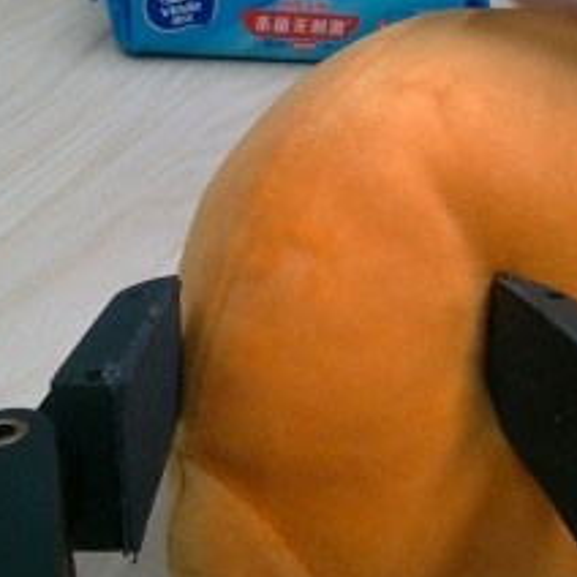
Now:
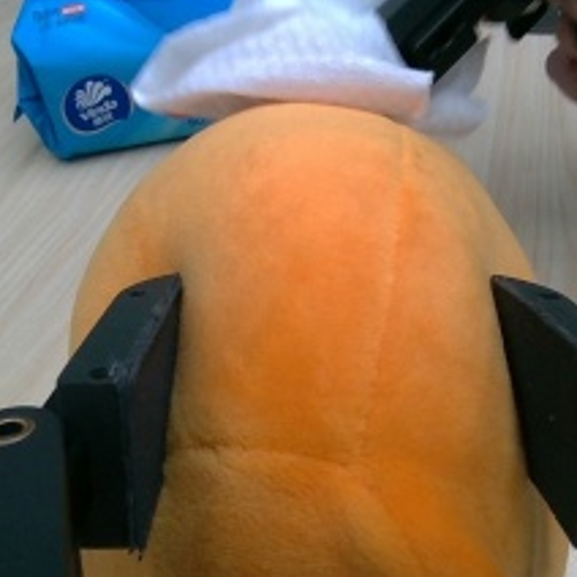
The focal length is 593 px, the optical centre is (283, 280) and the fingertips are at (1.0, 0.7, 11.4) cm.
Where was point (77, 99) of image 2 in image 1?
out of view
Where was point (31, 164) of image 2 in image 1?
[94, 52]
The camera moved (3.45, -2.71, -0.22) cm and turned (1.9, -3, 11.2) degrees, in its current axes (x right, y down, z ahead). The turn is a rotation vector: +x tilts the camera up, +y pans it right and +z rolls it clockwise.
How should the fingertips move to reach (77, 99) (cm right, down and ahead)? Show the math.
In image 1: out of view, so can't triangulate
Estimated depth ≈ 29.7 cm
Right of the camera ≈ -10.4 cm
Down from the camera ≈ -9.2 cm
Offset = (right, down, depth) − fingertips = (-10.4, -9.2, 29.7) − (1.0, 0.7, 11.4) = (-11.4, -9.9, 18.3) cm
Between the fingers? no
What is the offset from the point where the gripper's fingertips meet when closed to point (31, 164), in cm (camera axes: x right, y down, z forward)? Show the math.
In image 1: (94, 52)
Lens distortion: small
With the camera's turn undone = (94, 52) rotated by (-1.9, 3, -11.2) degrees = (92, 114)
Disparity in x = 92 − 31 = 61 px
Pixels from centre = 92 − 283 = -191 px
Depth = (focal length × move right − pixels from centre × move ahead) / disparity = (593 × 3.45 − (-191) × (-0.22)) / 61 = (2045.85 − 42.02) / 61 = 2003.83 / 61 = 32.8 cm
Right of the camera = (x − centre x) × depth / focal length = (31 − 283) × 32.8 / 593 = -13.9 cm
Down from the camera = (y − centre y) × depth / focal length = (164 − 280) × 32.8 / 593 = -6.4 cm
Offset = (right, down, depth) − fingertips = (-13.9, -6.4, 32.8) − (1.0, 0.7, 11.4) = (-14.9, -7.1, 21.4) cm
Between the fingers? no
